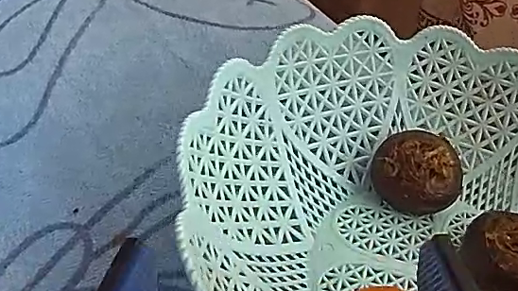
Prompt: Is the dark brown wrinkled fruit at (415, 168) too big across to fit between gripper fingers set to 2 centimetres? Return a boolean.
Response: true

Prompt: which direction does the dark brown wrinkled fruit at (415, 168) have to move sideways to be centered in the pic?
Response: left

